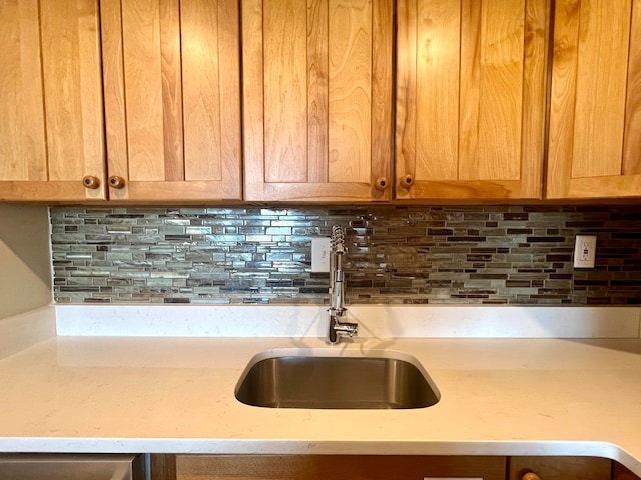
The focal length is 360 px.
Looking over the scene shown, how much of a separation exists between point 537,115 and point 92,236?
1480mm

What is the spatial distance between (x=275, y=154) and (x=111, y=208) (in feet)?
2.31

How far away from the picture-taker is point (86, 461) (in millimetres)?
678

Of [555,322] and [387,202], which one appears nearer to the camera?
[387,202]

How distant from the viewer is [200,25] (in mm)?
957

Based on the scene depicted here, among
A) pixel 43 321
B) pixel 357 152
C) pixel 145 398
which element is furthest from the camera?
pixel 43 321

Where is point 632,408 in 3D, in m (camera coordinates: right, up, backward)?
(0.69, -0.37, -0.78)

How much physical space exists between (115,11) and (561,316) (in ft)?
5.51

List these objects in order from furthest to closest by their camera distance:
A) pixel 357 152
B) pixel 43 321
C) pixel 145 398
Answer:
pixel 43 321 > pixel 357 152 > pixel 145 398

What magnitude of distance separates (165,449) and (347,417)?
355mm

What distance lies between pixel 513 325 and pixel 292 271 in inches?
31.6

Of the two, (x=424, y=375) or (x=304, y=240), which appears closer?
(x=424, y=375)

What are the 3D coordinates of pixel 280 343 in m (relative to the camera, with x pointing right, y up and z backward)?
(-0.13, -0.35, -1.20)

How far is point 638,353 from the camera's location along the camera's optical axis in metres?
1.12

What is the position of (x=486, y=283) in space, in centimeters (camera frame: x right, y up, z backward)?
(60, -16, -128)

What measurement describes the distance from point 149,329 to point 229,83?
2.88 ft

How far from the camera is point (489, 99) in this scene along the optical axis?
3.17ft

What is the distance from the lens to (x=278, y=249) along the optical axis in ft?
4.19

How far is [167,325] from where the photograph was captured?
1258 mm

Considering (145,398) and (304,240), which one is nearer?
(145,398)

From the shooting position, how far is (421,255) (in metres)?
1.28

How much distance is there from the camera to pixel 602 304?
4.15 ft

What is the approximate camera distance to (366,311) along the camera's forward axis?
1250 millimetres
